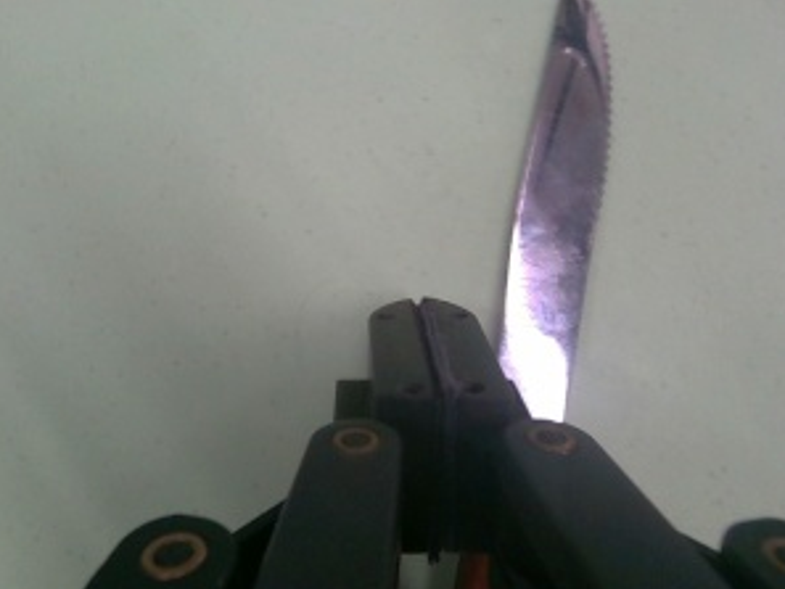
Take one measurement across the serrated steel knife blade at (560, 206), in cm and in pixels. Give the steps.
Real size ≈ 1.7 cm
Edge pixels: (515, 198), (599, 213)
Size in the image = √((599 - 515)² + (213 - 198)²) = 85 px
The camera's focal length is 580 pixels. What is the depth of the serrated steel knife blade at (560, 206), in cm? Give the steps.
Distance = focal length × real size / size in the image = 580 × 1.7 / 85 = 11.6 cm
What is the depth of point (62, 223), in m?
0.122
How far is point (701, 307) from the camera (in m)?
0.110
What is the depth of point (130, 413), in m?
0.116
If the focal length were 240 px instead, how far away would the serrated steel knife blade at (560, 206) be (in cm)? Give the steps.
Distance = focal length × real size / size in the image = 240 × 1.7 / 85 = 4.8 cm
